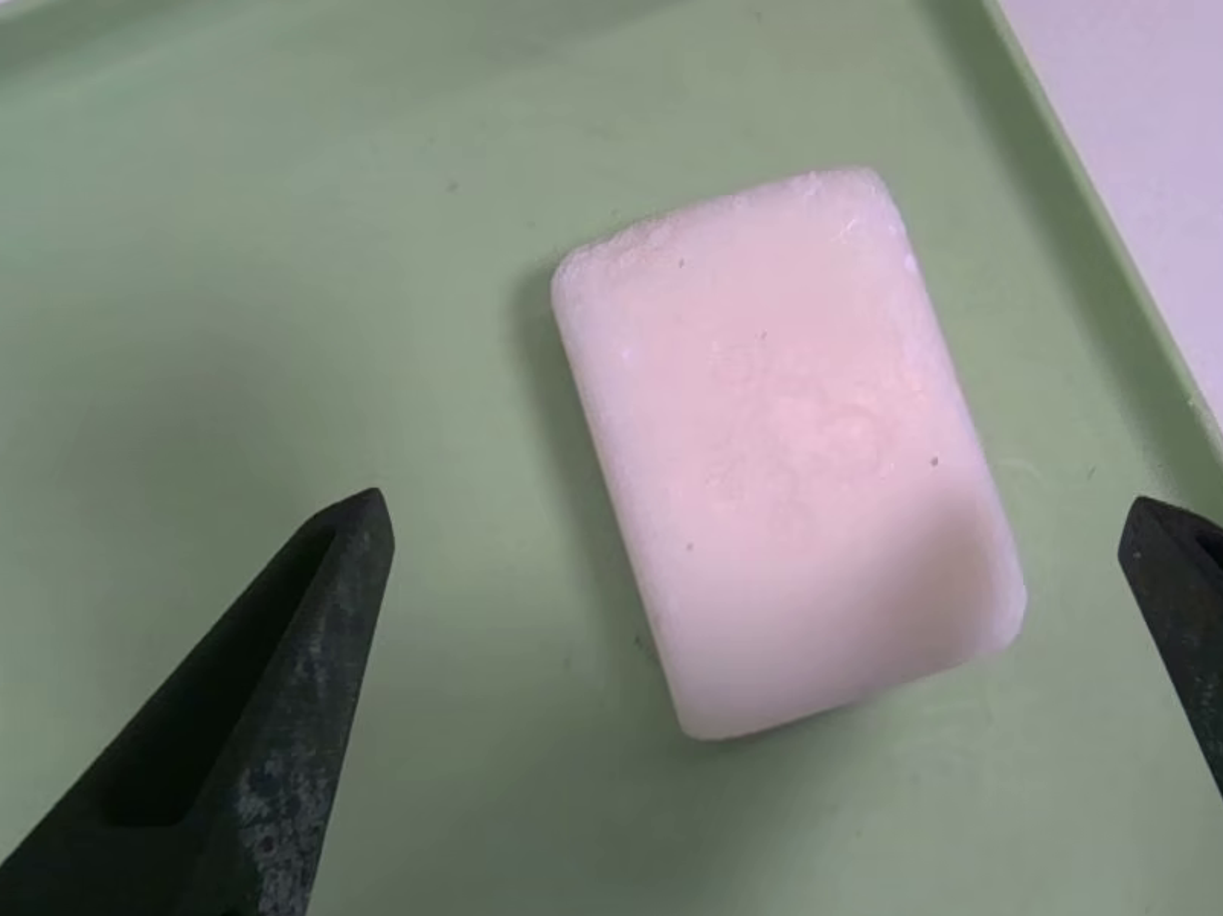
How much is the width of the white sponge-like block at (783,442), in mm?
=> approx. 58 millimeters
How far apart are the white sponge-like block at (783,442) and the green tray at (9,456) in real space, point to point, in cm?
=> approx. 14.0 centimeters
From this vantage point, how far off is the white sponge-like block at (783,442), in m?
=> approx. 0.153 meters
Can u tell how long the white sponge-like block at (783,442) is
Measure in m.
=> approx. 0.082 meters
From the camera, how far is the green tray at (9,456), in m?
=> approx. 0.178 meters
